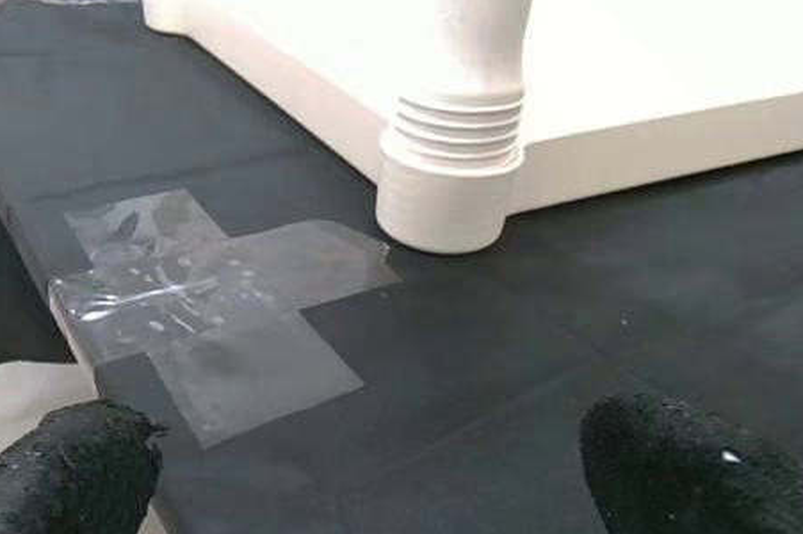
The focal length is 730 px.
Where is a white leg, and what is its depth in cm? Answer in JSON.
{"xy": [451, 143], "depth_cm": 26.1}
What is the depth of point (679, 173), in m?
0.34
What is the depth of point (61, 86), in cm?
42.7
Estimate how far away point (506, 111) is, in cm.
25.7
